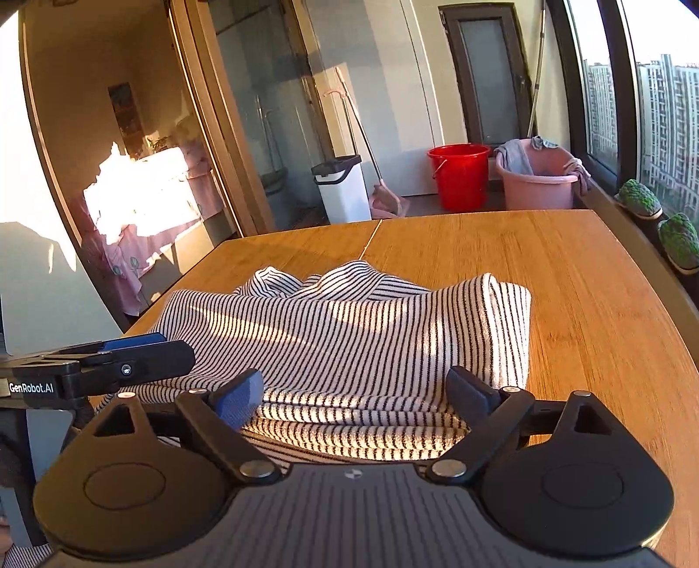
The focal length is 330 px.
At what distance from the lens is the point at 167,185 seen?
139.7cm

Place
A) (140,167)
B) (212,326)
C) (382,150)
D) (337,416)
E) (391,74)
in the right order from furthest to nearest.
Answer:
(382,150) > (391,74) > (140,167) > (212,326) > (337,416)

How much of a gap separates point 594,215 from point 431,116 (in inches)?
63.90

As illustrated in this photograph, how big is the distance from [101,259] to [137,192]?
0.365 metres

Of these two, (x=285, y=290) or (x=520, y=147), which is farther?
(x=520, y=147)

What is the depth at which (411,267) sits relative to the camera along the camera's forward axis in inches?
11.34

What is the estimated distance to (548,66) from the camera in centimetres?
118.8

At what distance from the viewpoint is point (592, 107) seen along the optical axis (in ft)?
3.717

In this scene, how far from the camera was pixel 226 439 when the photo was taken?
0.214 ft

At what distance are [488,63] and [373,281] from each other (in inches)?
72.24

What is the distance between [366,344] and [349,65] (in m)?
1.921

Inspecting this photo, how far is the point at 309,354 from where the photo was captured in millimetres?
189

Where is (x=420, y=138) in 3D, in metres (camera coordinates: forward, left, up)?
(1.703, -0.386, 0.919)

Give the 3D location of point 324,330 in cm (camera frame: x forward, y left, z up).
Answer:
(19.9, 1.8, -2.0)

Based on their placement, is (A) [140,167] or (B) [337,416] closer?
(B) [337,416]

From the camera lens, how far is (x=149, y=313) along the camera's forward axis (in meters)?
0.350

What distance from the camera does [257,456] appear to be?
0.060 metres

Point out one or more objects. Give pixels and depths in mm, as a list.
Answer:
- red bucket (459,175): 1465 mm
- white bin (343,188): 1480 mm
- pink basin (538,184): 1107 mm
